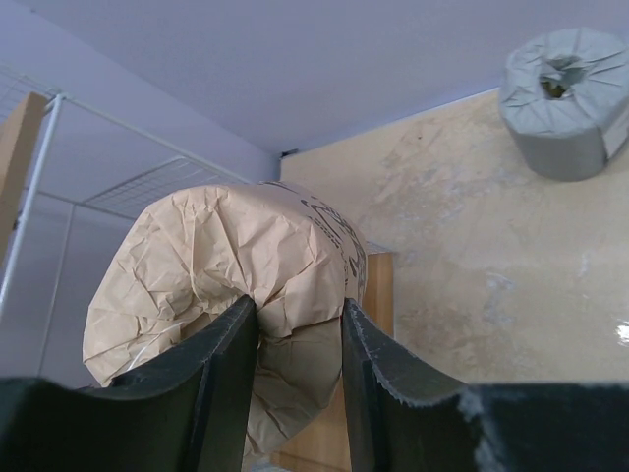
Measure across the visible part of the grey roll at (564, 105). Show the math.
Physical span: about 14.3 cm
Edge pixels: (564, 29), (564, 180)
Apparent span = 180 - 29 = 151 px
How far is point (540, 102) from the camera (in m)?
0.330
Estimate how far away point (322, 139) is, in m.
0.642
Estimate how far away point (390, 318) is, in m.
0.487
